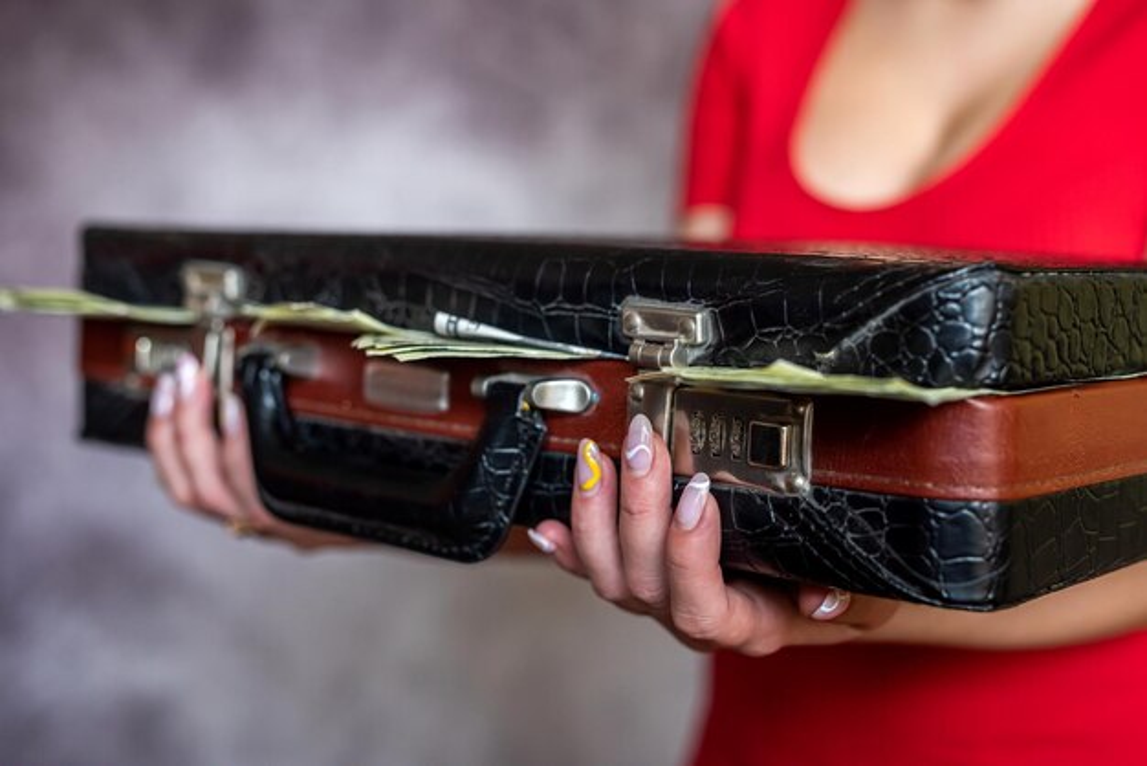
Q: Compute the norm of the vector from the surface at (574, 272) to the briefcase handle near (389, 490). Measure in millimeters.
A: 120
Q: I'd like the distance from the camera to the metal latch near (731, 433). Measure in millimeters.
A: 794
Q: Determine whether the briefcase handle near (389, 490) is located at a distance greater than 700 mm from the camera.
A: yes
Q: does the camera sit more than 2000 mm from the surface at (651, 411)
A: no
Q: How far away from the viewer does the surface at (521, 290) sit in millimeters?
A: 868
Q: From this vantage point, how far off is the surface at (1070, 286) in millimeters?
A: 755
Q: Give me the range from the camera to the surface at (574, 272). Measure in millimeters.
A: 848
